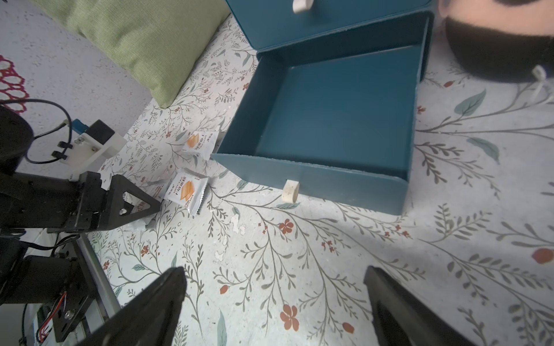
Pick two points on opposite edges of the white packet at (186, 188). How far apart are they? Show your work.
Physical size ≈ 4.9 cm
Opposite edges: (181, 204), (193, 172)
Apparent size = √((193 - 181)² + (204 - 172)²) = 34 px
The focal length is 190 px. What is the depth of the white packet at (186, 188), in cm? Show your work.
Depth = focal length × physical size / apparent size = 190 × 4.9 / 34 = 27.4 cm
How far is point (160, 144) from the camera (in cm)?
43.7
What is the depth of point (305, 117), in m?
0.265
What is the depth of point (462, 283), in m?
0.133
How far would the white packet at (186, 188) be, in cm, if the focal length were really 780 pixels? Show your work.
Depth = focal length × physical size / apparent size = 780 × 4.9 / 34 = 112.4 cm
